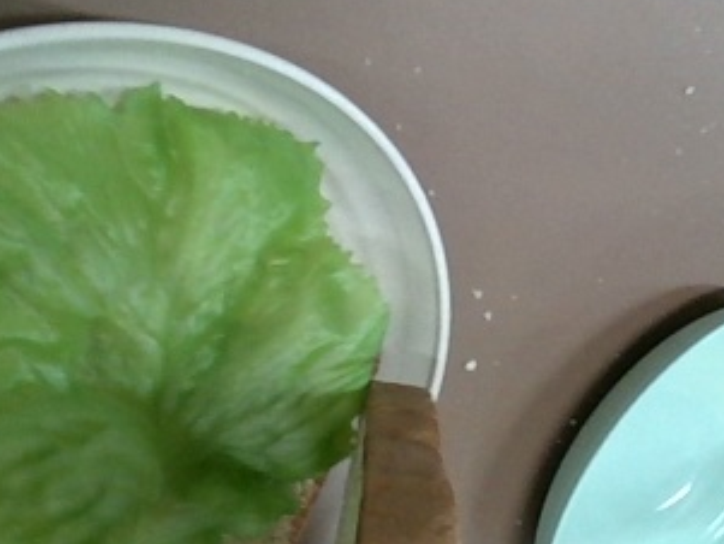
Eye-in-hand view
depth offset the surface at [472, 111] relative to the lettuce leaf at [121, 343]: 6.6 centimetres.
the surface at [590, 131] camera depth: 31.9 centimetres.
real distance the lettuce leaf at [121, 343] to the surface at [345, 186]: 7.3 centimetres.
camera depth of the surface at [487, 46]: 28.1 centimetres.
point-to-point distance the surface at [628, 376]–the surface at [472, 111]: 15.3 centimetres.
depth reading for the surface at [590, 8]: 29.6 centimetres.
